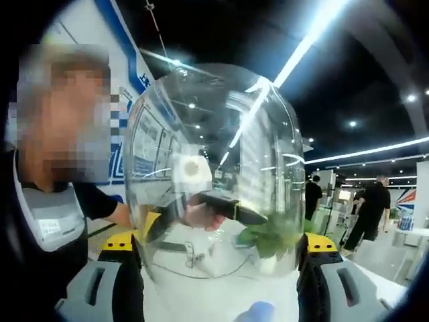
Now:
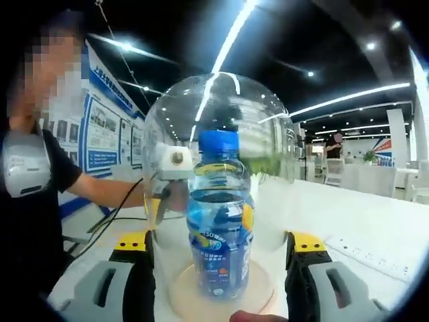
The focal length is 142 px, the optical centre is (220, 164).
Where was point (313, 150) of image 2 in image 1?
[340, 196]
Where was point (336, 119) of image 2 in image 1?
[367, 168]
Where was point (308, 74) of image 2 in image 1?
[349, 120]
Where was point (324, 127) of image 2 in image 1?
[355, 174]
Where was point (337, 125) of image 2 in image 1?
[368, 174]
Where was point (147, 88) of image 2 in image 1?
[190, 105]
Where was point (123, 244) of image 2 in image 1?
on the gripper
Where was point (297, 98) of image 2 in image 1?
[335, 143]
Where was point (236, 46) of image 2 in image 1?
[285, 82]
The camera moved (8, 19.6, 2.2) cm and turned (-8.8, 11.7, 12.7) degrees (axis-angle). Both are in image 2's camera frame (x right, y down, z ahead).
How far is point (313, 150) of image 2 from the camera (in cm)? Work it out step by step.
Match in image 1: (340, 196)
Lens distortion: too large to triangulate
Depth by eye ≈ 425.9 cm
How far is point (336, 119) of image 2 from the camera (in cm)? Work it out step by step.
Match in image 1: (367, 168)
Lens distortion: too large to triangulate
Depth by eye ≈ 342.2 cm
